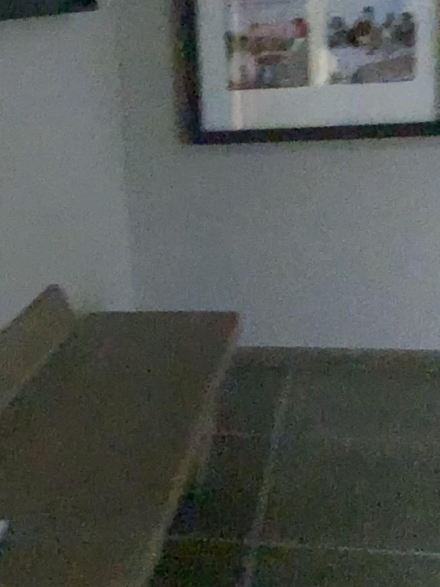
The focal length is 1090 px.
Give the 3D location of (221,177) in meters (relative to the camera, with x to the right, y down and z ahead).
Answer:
(0.01, -0.43, 4.06)

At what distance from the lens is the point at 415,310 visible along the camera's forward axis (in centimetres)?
411

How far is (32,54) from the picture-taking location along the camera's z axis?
3.18 m

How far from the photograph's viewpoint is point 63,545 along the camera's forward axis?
199cm

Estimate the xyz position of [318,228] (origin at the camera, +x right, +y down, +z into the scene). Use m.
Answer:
(0.36, -0.24, 4.07)

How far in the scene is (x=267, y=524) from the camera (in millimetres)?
3021

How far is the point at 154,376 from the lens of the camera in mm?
2854

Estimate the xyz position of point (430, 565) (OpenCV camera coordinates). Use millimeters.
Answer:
(520, 674, 2806)

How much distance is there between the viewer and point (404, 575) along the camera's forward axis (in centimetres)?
276

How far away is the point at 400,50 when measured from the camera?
3.84m

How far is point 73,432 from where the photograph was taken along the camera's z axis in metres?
2.50

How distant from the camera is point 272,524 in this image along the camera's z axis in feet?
9.91

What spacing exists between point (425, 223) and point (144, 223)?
104 cm
